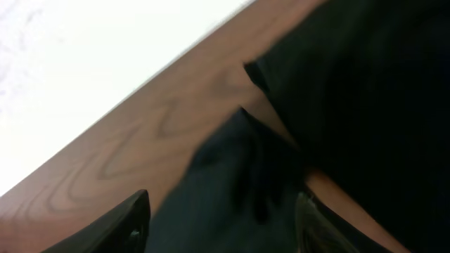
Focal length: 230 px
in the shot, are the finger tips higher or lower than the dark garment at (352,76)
Lower.
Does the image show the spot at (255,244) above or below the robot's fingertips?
Below.
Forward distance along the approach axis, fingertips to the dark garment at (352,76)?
About 7.4 cm.
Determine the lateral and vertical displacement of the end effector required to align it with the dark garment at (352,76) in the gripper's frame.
8.3 cm right, then 3.9 cm up.
